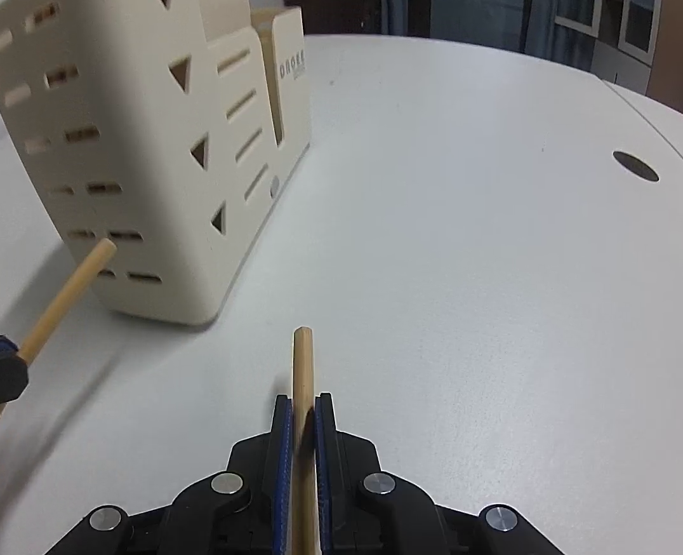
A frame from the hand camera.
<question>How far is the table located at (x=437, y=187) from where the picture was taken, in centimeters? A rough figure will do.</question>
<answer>27 centimeters</answer>
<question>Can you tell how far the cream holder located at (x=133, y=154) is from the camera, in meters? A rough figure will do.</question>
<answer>0.11 meters</answer>
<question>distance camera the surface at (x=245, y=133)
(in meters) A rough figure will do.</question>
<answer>0.18 meters</answer>
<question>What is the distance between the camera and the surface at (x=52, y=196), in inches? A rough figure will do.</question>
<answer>5 inches</answer>
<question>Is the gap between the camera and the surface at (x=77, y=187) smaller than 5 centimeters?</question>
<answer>no</answer>
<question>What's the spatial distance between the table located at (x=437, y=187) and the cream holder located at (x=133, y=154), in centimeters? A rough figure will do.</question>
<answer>21 centimeters</answer>
